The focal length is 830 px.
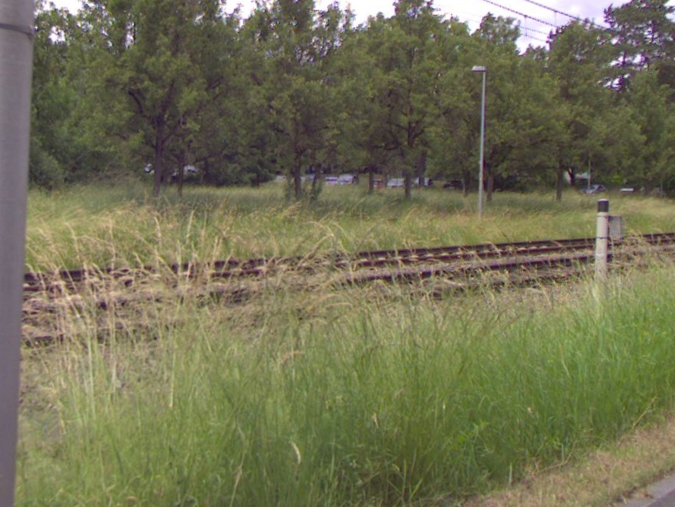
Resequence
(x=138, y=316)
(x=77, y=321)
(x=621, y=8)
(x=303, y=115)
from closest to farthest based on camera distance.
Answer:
1. (x=77, y=321)
2. (x=138, y=316)
3. (x=303, y=115)
4. (x=621, y=8)

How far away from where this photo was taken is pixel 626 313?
7.14 meters

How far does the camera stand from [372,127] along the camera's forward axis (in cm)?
3664

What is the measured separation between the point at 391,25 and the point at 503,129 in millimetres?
9058

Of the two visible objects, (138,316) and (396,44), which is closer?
(138,316)

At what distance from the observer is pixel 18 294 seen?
1060 cm

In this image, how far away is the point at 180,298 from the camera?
1047 centimetres

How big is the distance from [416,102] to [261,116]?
6.60 meters

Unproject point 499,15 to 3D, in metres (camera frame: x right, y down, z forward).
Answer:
(7.88, -11.48, 43.40)

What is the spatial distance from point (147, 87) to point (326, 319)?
17826 millimetres

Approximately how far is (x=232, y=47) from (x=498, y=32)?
20.9 metres

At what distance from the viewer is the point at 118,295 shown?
10.9m

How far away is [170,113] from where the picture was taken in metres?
27.2

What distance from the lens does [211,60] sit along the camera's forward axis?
86.0ft

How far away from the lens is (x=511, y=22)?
141 ft

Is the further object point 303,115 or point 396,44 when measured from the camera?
point 396,44

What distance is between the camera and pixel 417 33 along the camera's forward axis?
36.9 meters

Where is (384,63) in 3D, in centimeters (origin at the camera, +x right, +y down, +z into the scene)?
(189, -773, 3577)

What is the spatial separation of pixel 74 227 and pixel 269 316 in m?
9.65

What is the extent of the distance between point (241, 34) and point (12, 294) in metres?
17.9

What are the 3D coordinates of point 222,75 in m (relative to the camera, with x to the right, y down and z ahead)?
(-3.64, -5.42, 26.02)

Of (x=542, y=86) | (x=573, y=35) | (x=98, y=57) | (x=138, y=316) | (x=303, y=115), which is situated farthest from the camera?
(x=573, y=35)

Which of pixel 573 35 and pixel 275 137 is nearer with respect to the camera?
pixel 275 137
